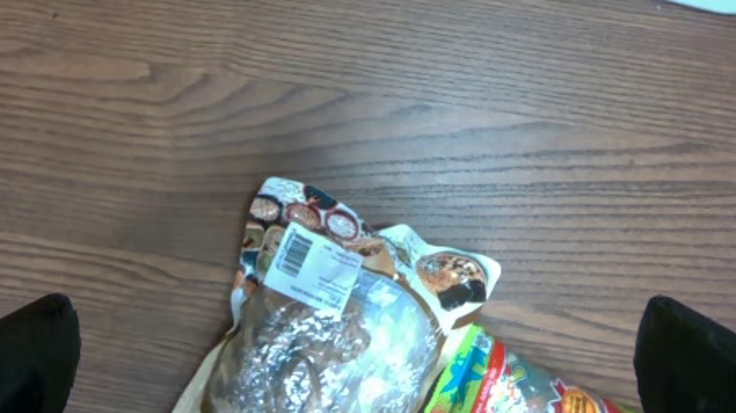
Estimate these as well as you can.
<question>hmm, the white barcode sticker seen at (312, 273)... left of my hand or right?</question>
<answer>The white barcode sticker seen at (312, 273)? left.</answer>
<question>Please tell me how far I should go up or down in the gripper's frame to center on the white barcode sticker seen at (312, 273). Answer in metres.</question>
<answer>Shift 0.132 metres down.</answer>
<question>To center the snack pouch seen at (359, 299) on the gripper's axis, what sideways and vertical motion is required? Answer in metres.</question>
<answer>Move the gripper 0.005 metres right and 0.144 metres down.</answer>
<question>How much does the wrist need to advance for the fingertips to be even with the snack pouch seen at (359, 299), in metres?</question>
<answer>Roughly 0.161 metres ahead of the tips.</answer>
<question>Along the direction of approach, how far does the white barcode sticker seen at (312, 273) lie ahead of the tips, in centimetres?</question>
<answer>Estimated 16.9 centimetres.</answer>
